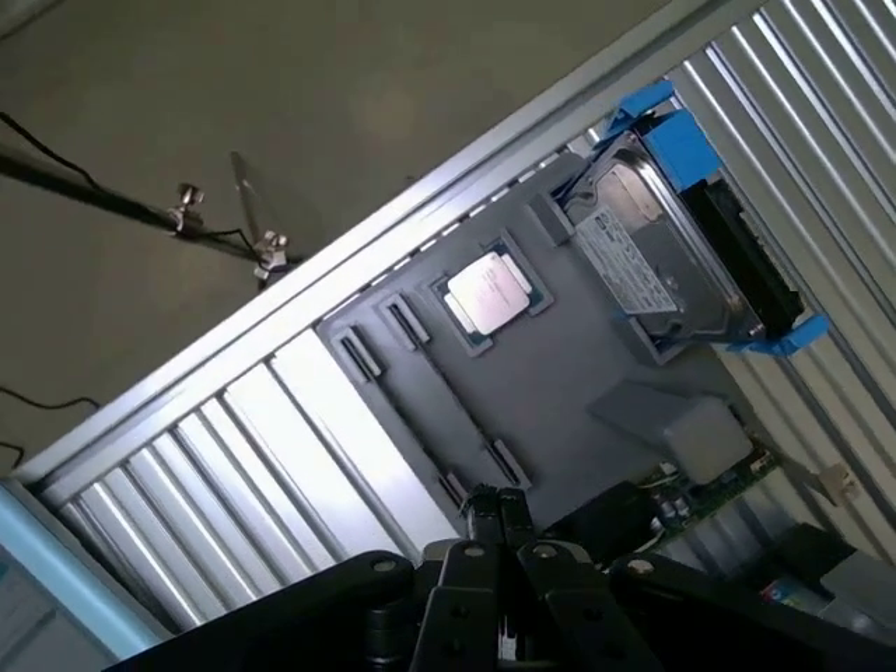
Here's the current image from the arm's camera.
<question>If a person looks straight into the lens, is the hard drive on their left side relative to the square silver processor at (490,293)?</question>
<answer>yes</answer>
<question>For the square silver processor to have a smaller x coordinate than the hard drive, which way must the x-axis increase across the image: right or left?</question>
<answer>right</answer>
